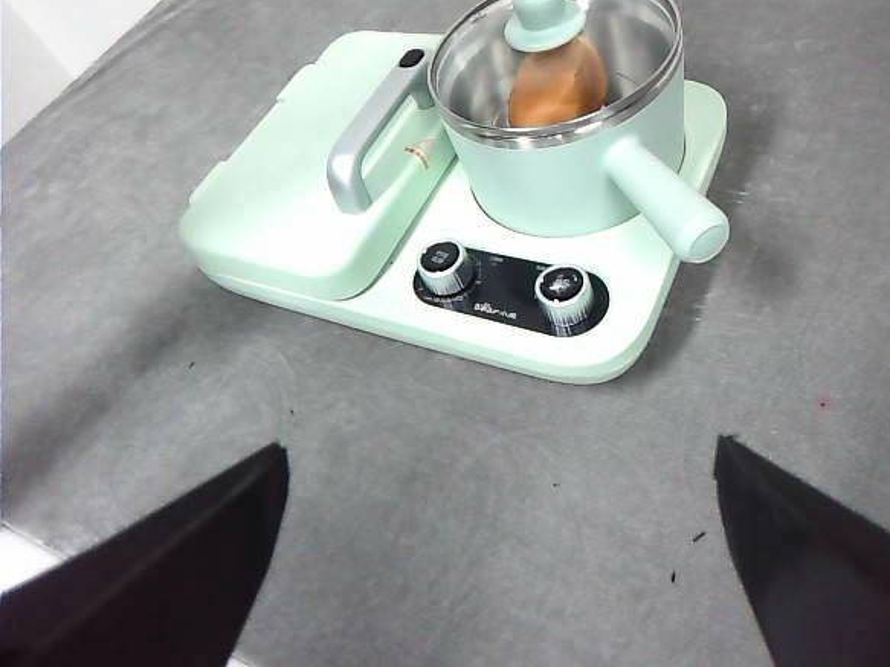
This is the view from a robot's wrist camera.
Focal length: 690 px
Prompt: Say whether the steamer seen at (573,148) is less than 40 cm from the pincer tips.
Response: Yes.

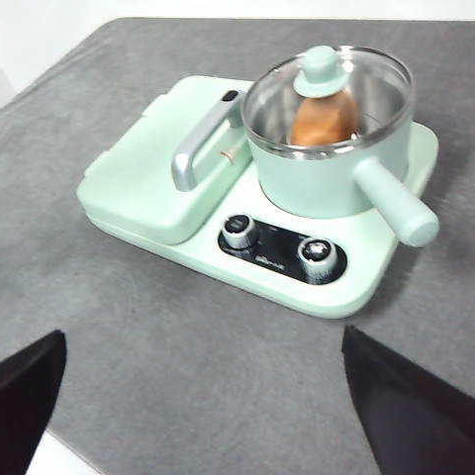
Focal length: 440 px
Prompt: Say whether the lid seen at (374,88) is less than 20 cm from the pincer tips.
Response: No.

